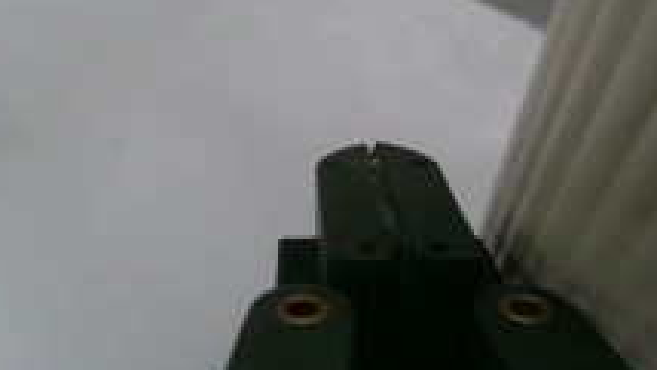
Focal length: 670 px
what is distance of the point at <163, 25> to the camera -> Roughly 20.7cm.
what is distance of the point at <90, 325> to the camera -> Roughly 15.1cm.
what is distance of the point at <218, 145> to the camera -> Roughly 17.9cm.
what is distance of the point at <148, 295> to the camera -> Roughly 15.5cm.
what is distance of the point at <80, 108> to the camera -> Roughly 18.8cm.
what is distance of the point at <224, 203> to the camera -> Roughly 16.9cm.
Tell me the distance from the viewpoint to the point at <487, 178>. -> 17.2cm, roughly.
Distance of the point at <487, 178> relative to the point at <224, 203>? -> About 6.8cm.
